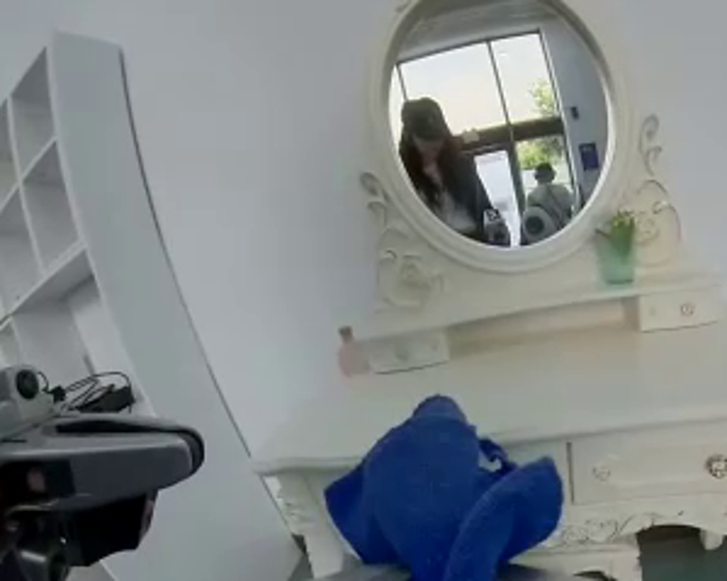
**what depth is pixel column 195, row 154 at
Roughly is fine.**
41 in

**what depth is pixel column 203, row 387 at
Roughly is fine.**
44 in

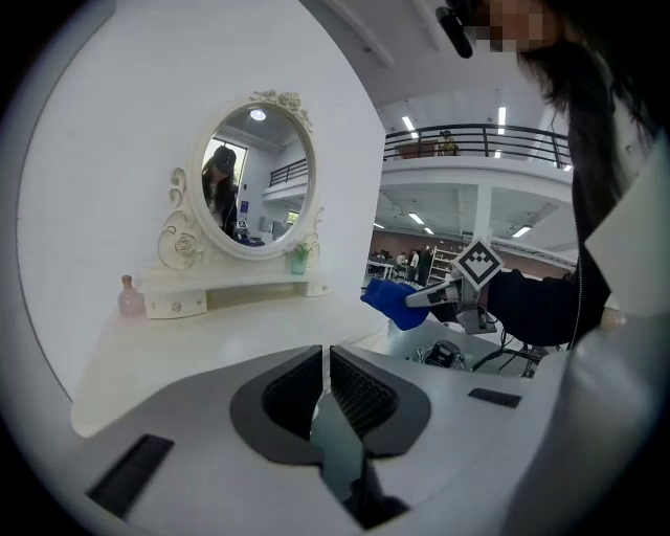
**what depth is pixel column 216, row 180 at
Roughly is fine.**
17 in

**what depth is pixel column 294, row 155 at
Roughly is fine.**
24 in

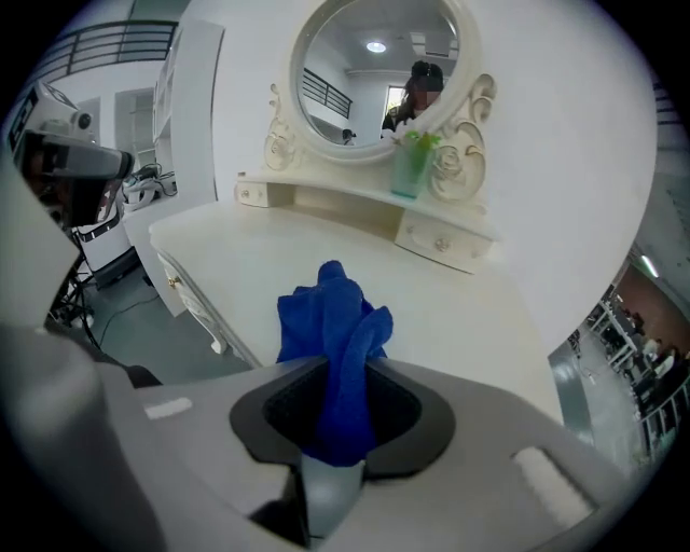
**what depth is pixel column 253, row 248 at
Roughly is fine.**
11 in

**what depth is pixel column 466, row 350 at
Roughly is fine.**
6 in

